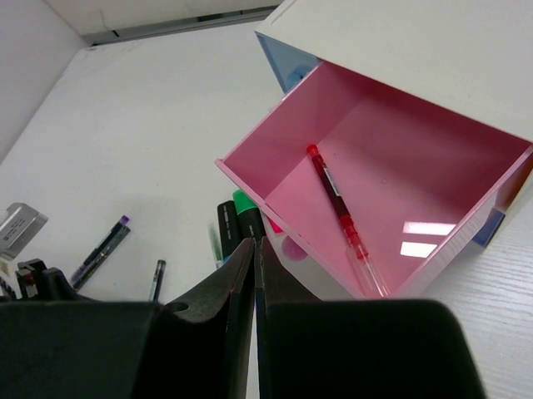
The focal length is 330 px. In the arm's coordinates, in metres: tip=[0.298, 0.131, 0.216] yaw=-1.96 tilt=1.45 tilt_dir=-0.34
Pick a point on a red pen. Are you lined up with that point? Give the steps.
Red pen: at (375, 288)
Spot straight below the gripper: (341, 327)
Offset right in the picture ≈ 0.040 m
Offset up in the picture ≈ 0.005 m
Picture right, in the arm's axes = (cos(yaw), sin(yaw)) = (cos(-1.96), sin(-1.96)) = (-0.379, -0.925)
Picture up, in the arm's axes = (-sin(yaw), cos(yaw)) = (0.925, -0.379)
Move = offset right · picture right + offset up · picture up = 0.040 · (-0.379, -0.925) + 0.005 · (0.925, -0.379) = (-0.011, -0.039) m
Goal = tip + move = (0.298, 0.131) + (-0.011, -0.039) = (0.287, 0.092) m
Length of the move = √((-0.011)² + (-0.039)²) = 0.041 m
Lined up (within 0.02 m)? 0.041 ≥ 0.02, so no
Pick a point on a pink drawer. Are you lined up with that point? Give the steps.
Pink drawer: at (419, 169)
Spot straight below the gripper: (341, 327)
Offset right in the picture ≈ 0.088 m
Offset up in the picture ≈ 0.088 m
Picture right, in the arm's axes = (cos(yaw), sin(yaw)) = (cos(-1.96), sin(-1.96)) = (-0.379, -0.925)
Picture up, in the arm's axes = (-sin(yaw), cos(yaw)) = (0.925, -0.379)
Move = offset right · picture right + offset up · picture up = 0.088 · (-0.379, -0.925) + 0.088 · (0.925, -0.379) = (0.048, -0.115) m
Goal = tip + move = (0.298, 0.131) + (0.048, -0.115) = (0.346, 0.016) m
Length of the move = √(0.048² + (-0.115)²) = 0.125 m
Lined up (within 0.02 m)? 0.125 ≥ 0.02, so no
